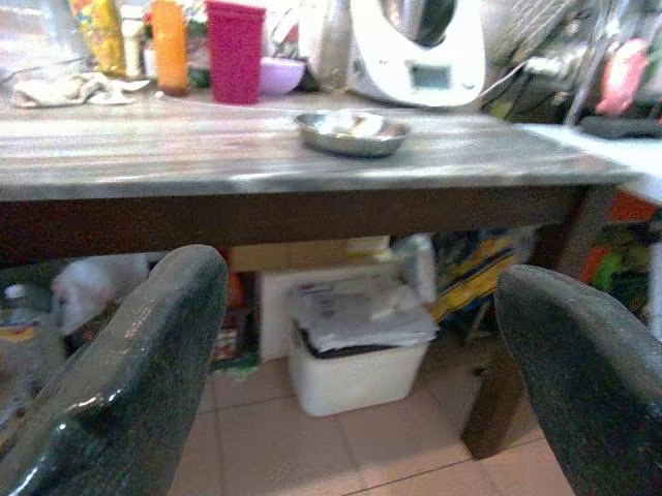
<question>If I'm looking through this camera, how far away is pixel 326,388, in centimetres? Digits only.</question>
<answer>96.9</answer>
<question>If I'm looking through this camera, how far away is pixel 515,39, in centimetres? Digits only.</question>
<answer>109.1</answer>
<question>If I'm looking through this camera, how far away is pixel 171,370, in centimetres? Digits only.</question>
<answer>6.9</answer>
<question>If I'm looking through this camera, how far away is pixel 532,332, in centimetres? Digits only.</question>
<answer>8.8</answer>
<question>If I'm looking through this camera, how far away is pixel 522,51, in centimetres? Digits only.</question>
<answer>107.9</answer>
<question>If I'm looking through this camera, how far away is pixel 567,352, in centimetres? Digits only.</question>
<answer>7.5</answer>
